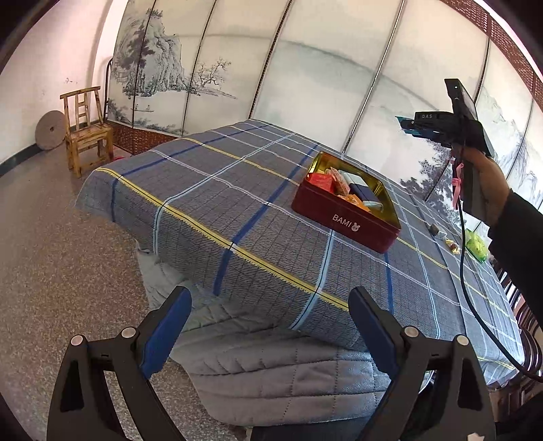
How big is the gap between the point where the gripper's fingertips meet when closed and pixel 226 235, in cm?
11.7

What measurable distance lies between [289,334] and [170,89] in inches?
58.09

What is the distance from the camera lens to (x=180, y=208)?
0.784 feet

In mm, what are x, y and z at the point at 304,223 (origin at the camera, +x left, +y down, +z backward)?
(-50, -11, -301)

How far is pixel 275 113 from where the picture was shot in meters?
0.91

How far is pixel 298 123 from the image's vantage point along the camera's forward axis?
90.2 centimetres

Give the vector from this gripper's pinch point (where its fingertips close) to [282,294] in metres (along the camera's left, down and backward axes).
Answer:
(-0.014, 0.036, -0.093)

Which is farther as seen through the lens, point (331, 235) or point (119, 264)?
point (119, 264)

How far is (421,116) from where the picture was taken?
224 millimetres

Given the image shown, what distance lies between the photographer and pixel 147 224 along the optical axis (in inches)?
9.61

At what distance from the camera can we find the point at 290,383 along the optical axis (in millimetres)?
202

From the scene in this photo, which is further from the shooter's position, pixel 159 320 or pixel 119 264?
pixel 119 264

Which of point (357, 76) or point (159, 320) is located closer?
point (159, 320)

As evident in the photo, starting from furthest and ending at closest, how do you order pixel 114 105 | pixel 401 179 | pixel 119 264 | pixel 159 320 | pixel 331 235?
pixel 114 105, pixel 401 179, pixel 119 264, pixel 331 235, pixel 159 320

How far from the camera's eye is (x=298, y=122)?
0.90 m

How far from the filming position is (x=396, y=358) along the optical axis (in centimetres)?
5.5

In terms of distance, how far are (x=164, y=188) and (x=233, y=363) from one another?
286 millimetres

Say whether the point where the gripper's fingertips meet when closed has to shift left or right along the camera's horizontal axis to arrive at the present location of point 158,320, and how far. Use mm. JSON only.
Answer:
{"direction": "left", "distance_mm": 46}

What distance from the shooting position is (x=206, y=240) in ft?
0.75

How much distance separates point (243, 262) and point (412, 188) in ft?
3.28

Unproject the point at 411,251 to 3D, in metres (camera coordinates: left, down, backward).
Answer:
(-0.283, 0.042, -0.348)

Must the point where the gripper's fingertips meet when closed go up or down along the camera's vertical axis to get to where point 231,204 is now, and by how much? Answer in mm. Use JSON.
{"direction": "up", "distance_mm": 70}

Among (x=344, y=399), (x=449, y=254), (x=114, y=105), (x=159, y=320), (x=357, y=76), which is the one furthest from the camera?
(x=114, y=105)

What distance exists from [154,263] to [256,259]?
22.8cm

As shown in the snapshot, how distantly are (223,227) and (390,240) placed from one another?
0.25 meters

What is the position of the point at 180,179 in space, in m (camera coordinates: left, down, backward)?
(0.137, -0.077, -0.291)

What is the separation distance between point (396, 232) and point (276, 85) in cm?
90.2
